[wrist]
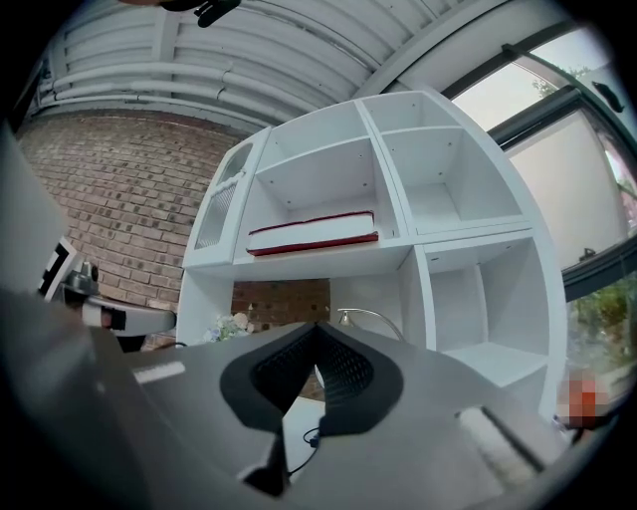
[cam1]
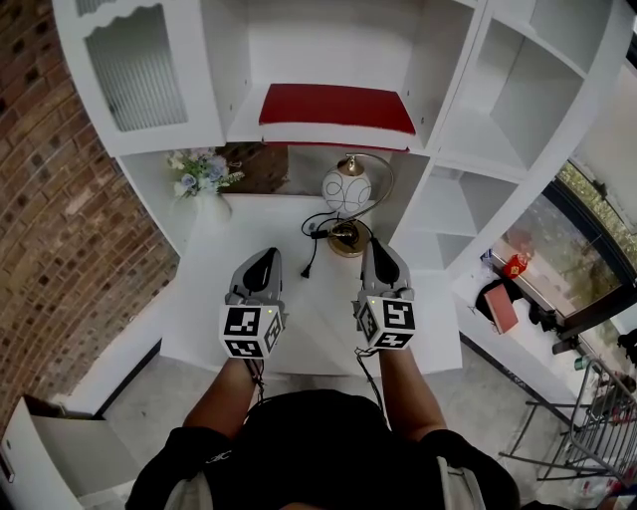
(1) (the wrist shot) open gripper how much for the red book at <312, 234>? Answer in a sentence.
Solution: A grasp on the red book at <312, 234> requires a jaw opening of about 56 millimetres.
